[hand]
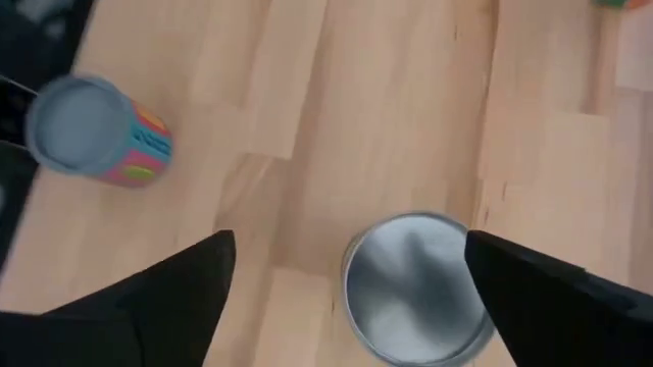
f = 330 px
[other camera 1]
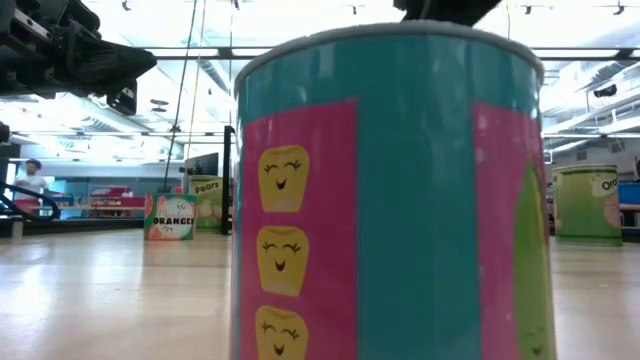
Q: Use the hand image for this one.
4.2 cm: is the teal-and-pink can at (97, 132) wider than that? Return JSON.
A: {"result": true}
